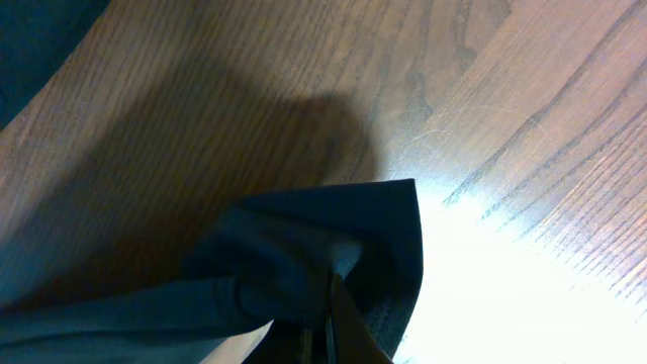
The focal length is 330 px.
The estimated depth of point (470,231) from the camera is 8 in.
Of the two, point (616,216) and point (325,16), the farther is point (616,216).
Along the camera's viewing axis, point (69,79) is 7 in out.
